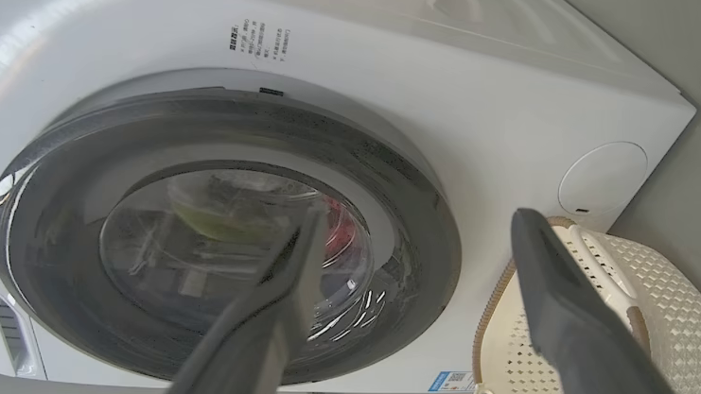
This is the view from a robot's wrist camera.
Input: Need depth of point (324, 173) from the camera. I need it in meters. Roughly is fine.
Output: 0.40 meters
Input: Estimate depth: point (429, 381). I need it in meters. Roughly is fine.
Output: 0.73 meters
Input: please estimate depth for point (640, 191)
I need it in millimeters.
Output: 510 millimeters
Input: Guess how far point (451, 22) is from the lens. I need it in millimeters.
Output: 407 millimeters
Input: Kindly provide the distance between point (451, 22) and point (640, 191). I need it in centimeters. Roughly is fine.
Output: 31 centimeters
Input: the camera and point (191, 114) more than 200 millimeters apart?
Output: yes
